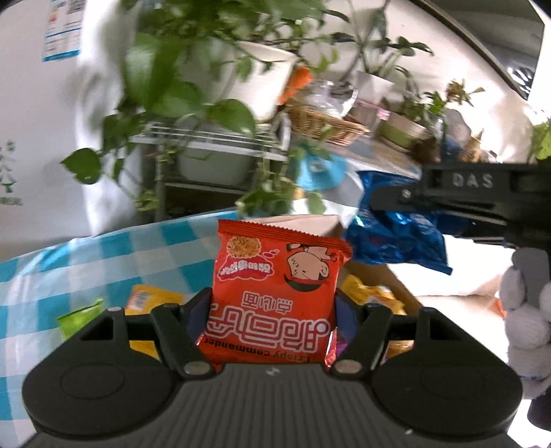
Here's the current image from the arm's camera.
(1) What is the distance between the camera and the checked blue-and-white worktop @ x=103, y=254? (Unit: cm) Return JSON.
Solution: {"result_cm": 33.1}
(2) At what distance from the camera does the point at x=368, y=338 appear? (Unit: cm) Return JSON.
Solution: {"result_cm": 7.3}
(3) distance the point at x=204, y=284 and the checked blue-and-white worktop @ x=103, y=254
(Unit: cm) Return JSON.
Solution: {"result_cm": 16.9}
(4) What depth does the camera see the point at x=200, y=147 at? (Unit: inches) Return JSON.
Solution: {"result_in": 12.9}
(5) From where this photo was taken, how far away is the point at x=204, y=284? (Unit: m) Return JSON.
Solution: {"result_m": 0.335}
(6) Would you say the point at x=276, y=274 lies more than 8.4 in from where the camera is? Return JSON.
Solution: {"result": false}
